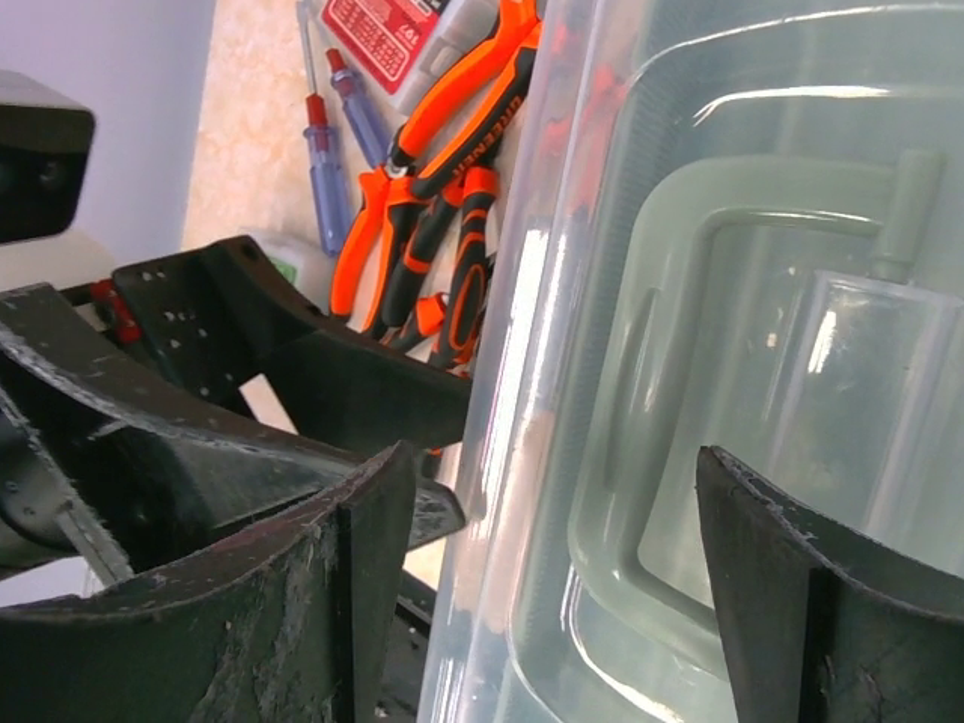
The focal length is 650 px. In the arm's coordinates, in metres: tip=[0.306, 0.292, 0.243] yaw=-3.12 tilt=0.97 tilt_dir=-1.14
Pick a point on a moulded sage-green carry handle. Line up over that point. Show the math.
Moulded sage-green carry handle: pixel (791, 187)
Where the gripper would land: (592, 446)
Offset right in the image ≈ 0.047 m
Offset up in the image ≈ 0.061 m
Image right, in the arm's axes = (cos(yaw), sin(yaw)) = (cos(-3.12), sin(-3.12)) = (-1.000, -0.022)
Image up, in the arm's axes = (-sin(yaw), cos(yaw)) = (0.022, -1.000)
Move = offset right * image right + offset up * image up = 0.047 * (-1.000, -0.022) + 0.061 * (0.022, -1.000) = (-0.046, -0.062) m
Target = tip + move = (0.306, 0.292) + (-0.046, -0.062) = (0.260, 0.230) m
Length of the move = sqrt((-0.046)^2 + (-0.062)^2) = 0.077 m
Lined up to begin with (within 0.02 m)? 0.077 >= 0.02, so no
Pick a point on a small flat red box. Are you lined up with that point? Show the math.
Small flat red box: pixel (384, 33)
Where the gripper would land: (592, 446)
Offset right in the image ≈ -0.228 m
Offset up in the image ≈ 0.226 m
Image right, in the arm's axes = (cos(yaw), sin(yaw)) = (cos(-3.12), sin(-3.12)) = (-1.000, -0.022)
Image up, in the arm's axes = (-sin(yaw), cos(yaw)) = (0.022, -1.000)
Move = offset right * image right + offset up * image up = -0.228 * (-1.000, -0.022) + 0.226 * (0.022, -1.000) = (0.233, -0.221) m
Target = tip + move = (0.306, 0.292) + (0.233, -0.221) = (0.539, 0.071) m
Length of the move = sqrt(0.233^2 + (-0.221)^2) = 0.321 m
Lined up (within 0.02 m)? 0.321 >= 0.02, so no
